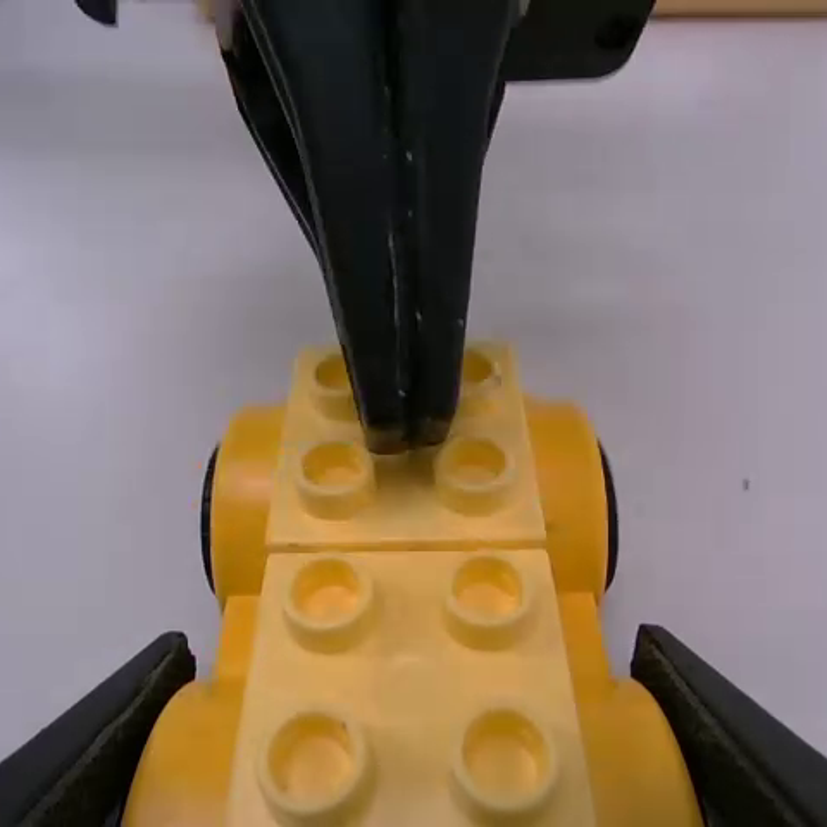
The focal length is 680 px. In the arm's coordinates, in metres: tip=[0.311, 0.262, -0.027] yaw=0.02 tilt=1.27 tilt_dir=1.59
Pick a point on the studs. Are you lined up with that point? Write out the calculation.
Studs: at (329, 593)
Spot straight below the gripper: (415, 669)
Gap right in the image ≈ -0.009 m
Gap up in the image ≈ -0.003 m
Image right, in the arm's axes = (cos(yaw), sin(yaw)) = (cos(0.02), sin(0.02)) = (1.000, 0.020)
Image up, in the arm's axes = (-sin(yaw), cos(yaw)) = (-0.020, 1.000)
Move = gap right × image right + gap up × image up = -0.009 × (1.000, 0.020) + (-0.003) × (-0.020, 1.000) = (-0.009, -0.003) m
New position = tip + move = (0.311, 0.262) + (-0.009, -0.003) = (0.302, 0.259) m
Length of the move = √((-0.009)² + (-0.003)²) = 0.009 m
Lined up (within 0.02 m)? 0.009 < 0.02, so yes
